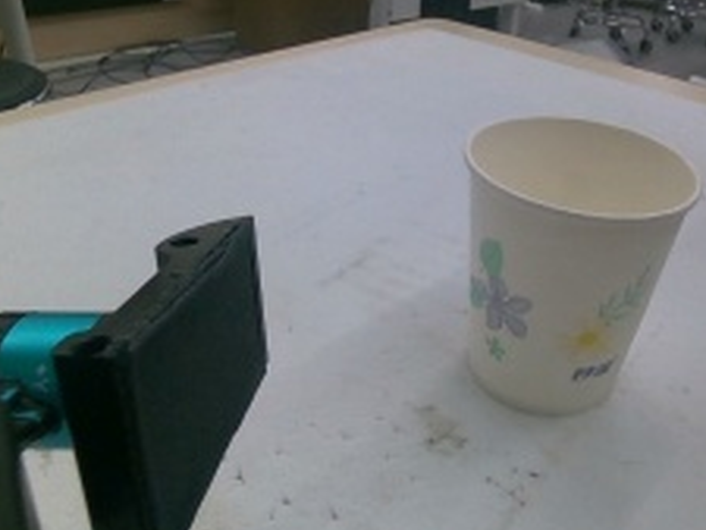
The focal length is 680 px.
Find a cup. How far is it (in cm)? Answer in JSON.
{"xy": [582, 265], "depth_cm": 18.9}
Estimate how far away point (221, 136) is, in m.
0.394
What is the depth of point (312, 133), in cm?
40.9
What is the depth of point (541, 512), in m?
0.193
